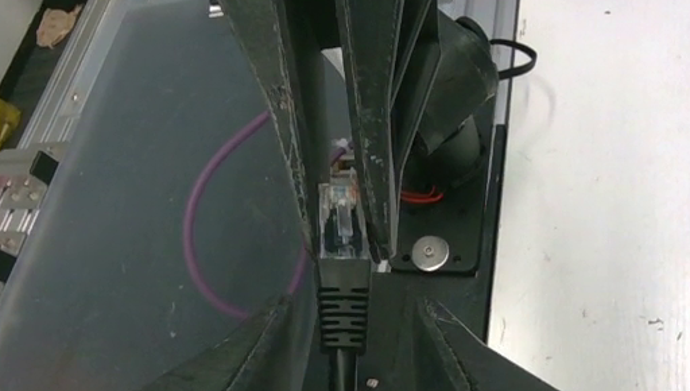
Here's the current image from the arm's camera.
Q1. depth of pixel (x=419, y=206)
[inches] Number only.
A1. 18.6

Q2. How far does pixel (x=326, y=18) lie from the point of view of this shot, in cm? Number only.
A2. 18.3

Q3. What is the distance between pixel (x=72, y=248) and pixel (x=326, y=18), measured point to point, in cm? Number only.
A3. 52.3

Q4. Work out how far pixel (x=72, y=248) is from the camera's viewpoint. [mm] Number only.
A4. 612

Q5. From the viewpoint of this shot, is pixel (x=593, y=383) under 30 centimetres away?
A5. No

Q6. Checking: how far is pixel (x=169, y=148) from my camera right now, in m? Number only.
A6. 0.631

